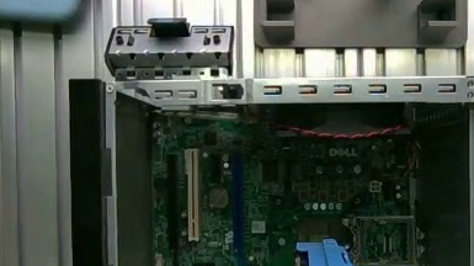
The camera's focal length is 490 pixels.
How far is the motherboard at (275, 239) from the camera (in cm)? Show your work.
Real span ≈ 24.6 cm
Edge pixels: (154, 240), (418, 238)
Span in the image = √((418 - 154)² + (240 - 238)²) = 264 px
Depth = focal length × real span / span in the image = 490 × 24.6 / 264 = 45.7 cm
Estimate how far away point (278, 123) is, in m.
0.333
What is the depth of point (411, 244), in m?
0.445
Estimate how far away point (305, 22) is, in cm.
47.2
